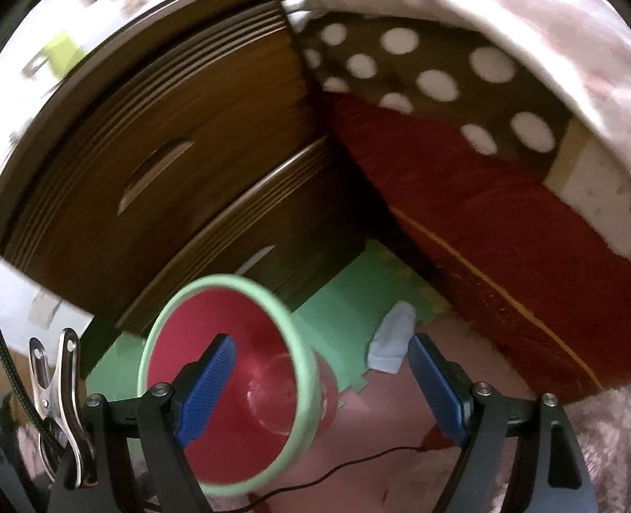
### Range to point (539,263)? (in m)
0.159 meters.

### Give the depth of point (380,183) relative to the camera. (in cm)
29.9 centimeters.

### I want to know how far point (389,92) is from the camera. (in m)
0.182 meters.

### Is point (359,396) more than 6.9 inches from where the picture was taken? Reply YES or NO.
YES.

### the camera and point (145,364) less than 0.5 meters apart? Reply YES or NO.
YES.

